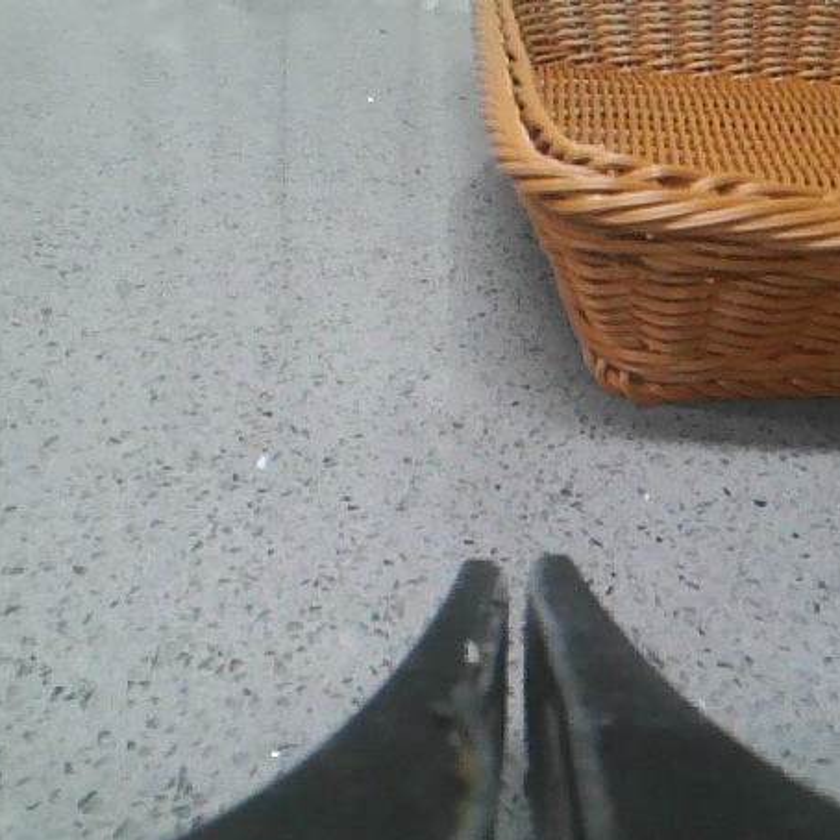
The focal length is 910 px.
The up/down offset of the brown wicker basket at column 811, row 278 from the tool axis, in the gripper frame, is 2.9 centimetres up.
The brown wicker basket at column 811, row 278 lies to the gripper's right.
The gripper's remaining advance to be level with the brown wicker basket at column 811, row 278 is 9.3 centimetres.
